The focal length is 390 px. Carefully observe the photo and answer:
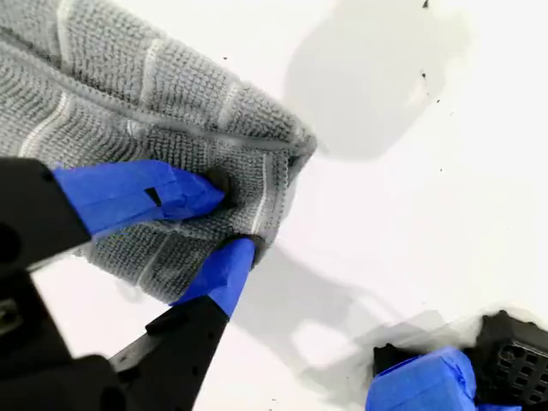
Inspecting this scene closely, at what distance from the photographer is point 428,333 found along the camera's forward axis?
0.568 feet

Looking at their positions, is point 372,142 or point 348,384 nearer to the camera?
point 372,142

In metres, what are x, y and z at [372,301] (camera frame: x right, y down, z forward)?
(0.041, 0.042, 0.168)

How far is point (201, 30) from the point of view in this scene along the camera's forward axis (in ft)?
0.394

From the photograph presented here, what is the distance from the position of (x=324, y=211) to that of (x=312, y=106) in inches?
1.59

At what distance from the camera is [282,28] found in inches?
4.62

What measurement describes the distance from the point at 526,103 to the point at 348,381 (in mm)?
148

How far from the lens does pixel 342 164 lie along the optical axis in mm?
138

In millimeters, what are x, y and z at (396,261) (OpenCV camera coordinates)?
(48, 23, 156)

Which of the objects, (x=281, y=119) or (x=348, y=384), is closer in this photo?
(x=281, y=119)

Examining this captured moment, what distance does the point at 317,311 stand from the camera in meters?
0.174

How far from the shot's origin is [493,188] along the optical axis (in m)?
0.136

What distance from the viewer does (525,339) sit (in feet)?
0.498

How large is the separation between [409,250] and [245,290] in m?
0.072

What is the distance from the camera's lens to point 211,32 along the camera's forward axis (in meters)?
0.120

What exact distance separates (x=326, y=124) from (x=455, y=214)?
0.193 ft
